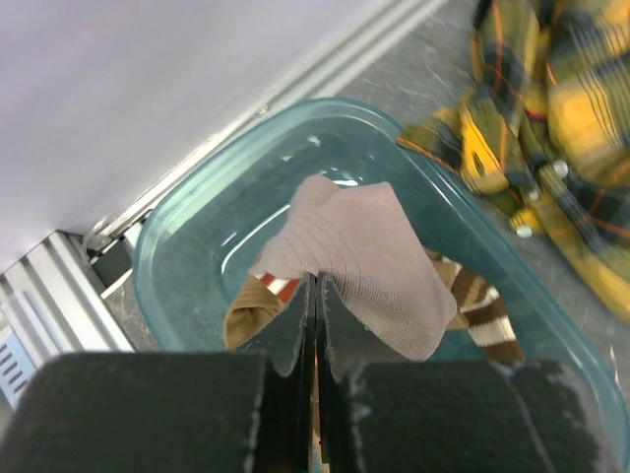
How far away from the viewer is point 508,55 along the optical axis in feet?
0.967

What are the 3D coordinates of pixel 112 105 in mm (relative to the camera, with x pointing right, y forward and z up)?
(-180, 331, 115)

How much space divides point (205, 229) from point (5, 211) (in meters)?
0.174

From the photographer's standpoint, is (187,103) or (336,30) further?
(336,30)

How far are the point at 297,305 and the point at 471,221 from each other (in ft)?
0.725

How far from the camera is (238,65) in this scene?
392 mm

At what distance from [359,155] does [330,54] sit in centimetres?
15.2

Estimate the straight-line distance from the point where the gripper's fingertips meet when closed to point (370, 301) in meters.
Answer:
0.022

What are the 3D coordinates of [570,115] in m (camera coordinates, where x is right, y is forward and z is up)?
(0.195, 0.297, 0.095)

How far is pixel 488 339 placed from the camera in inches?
11.62

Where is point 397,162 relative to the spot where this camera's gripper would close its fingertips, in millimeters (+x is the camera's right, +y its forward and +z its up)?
(66, 176, 83)

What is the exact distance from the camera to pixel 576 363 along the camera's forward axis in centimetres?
26.4

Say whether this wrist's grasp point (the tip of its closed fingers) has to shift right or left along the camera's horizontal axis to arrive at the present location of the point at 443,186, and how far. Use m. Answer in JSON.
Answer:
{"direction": "right", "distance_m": 0.096}

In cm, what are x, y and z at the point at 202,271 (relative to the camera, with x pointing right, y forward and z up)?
(-11.7, 38.1, -3.3)

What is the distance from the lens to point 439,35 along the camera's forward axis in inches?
15.78

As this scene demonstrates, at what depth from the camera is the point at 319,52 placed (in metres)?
0.449

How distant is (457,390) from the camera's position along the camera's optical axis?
32 mm

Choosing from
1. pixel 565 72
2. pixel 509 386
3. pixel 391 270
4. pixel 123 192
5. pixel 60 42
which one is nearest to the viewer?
pixel 509 386

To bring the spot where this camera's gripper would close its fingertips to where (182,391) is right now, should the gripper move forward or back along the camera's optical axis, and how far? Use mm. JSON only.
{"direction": "back", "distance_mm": 117}

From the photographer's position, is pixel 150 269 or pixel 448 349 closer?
pixel 150 269

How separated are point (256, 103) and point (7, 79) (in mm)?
243

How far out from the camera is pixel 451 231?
31.9 cm

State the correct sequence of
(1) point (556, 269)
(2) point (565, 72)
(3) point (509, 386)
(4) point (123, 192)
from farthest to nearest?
(4) point (123, 192), (1) point (556, 269), (2) point (565, 72), (3) point (509, 386)

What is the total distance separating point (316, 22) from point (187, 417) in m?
0.462

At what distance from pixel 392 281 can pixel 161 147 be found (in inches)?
13.50

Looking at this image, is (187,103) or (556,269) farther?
(187,103)

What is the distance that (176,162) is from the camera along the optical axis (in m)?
0.446
